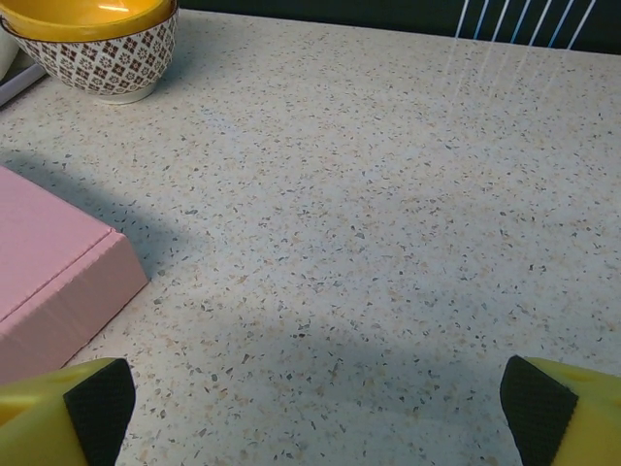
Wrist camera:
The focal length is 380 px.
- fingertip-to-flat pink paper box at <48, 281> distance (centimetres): 12.2
